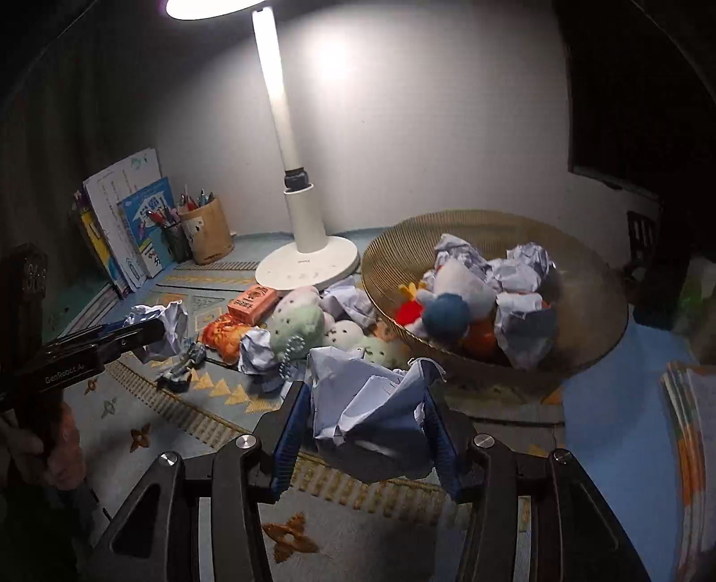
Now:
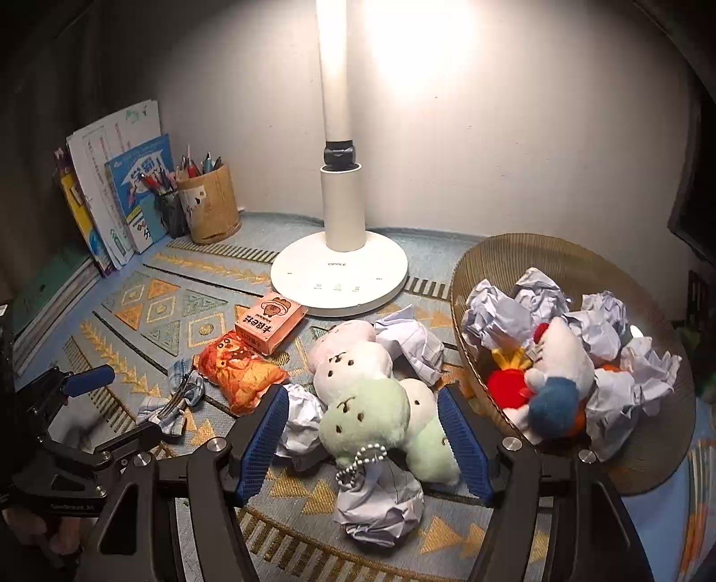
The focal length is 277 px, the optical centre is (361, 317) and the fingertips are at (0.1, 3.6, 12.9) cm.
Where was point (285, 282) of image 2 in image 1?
[265, 278]
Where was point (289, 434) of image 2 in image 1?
[254, 353]
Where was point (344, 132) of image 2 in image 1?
[296, 162]
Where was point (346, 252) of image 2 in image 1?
[311, 252]
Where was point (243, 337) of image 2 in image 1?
[233, 315]
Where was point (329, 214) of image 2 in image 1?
[294, 224]
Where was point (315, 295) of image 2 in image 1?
[286, 283]
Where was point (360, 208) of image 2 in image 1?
[318, 218]
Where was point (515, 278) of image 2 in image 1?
[435, 244]
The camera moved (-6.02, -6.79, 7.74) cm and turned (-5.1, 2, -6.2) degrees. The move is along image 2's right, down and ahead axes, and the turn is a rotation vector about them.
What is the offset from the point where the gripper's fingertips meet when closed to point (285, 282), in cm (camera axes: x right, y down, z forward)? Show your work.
In image 1: (265, 278)
Lens distortion: too large to triangulate
Depth by eye ~ 29.1 cm
Right of the camera ~ -8.3 cm
Down from the camera ~ -3.8 cm
From the fingertips = (right, down, depth) - fingertips = (-8.3, -3.8, 29.1) - (0.1, 3.6, 12.9) = (-8.4, -7.4, 16.2) cm
Between the fingers? no
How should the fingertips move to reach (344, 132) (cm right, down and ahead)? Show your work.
In image 1: (296, 162)
Lens distortion: too large to triangulate
Depth by eye ~ 23.9 cm
Right of the camera ~ -1.7 cm
Down from the camera ~ -19.1 cm
From the fingertips = (right, down, depth) - fingertips = (-1.7, -19.1, 23.9) - (0.1, 3.6, 12.9) = (-1.8, -22.7, 11.0) cm
Between the fingers? no
